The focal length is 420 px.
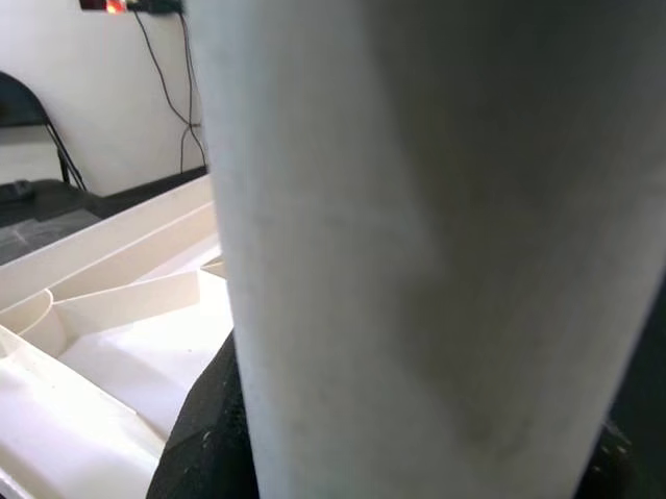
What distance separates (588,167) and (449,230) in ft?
0.048

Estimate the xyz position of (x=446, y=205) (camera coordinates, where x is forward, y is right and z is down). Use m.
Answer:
(0.042, 0.011, -0.004)

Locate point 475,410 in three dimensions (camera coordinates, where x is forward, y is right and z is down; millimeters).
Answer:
(53, 18, 20)

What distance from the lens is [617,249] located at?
0.046 m

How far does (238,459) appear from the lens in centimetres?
6.1

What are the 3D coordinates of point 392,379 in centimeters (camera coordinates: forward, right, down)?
(5.1, 0.7, 1.6)

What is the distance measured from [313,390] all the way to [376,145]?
32 mm

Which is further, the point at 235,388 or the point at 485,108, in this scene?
the point at 235,388

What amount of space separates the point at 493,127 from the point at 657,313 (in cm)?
5.4

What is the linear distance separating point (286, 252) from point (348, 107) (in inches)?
0.71

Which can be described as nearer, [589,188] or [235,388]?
[589,188]

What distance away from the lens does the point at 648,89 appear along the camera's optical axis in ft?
0.127

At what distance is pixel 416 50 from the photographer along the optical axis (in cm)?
3.7

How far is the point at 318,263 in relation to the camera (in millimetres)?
47

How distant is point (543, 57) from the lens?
37 mm

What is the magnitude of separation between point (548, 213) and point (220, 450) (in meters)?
0.052

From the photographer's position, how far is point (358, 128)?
4.0 centimetres

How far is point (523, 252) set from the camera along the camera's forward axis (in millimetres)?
44

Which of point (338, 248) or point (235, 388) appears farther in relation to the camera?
point (235, 388)

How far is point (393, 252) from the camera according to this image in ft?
0.146
